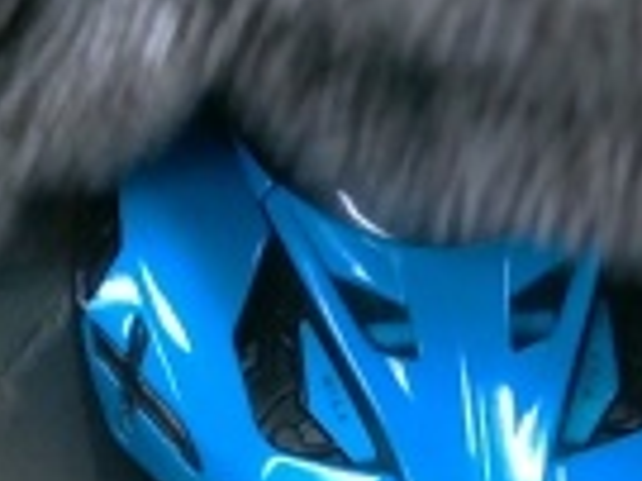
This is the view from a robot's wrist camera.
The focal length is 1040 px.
**Question:** What depth would a depth sensor at the camera report for the glossy blue vented toy car at pixel (439,402)? Round it. Tell me briefly.
**Answer:** Close to 0.07 m.

**Question:** What depth would a depth sensor at the camera report for pixel (197,173)? Round it. Tell me briefly.
**Answer:** Close to 0.08 m.

**Question:** What depth would a depth sensor at the camera report for pixel (164,159)? Round it. Tell me briefly.
**Answer:** Close to 0.08 m.

**Question:** What depth would a depth sensor at the camera report for pixel (87,102)? Round it. Tell me briefly.
**Answer:** Close to 0.08 m.

**Question:** What depth would a depth sensor at the camera report for pixel (244,97)? Round it. Tell me briefly.
**Answer:** Close to 0.08 m.

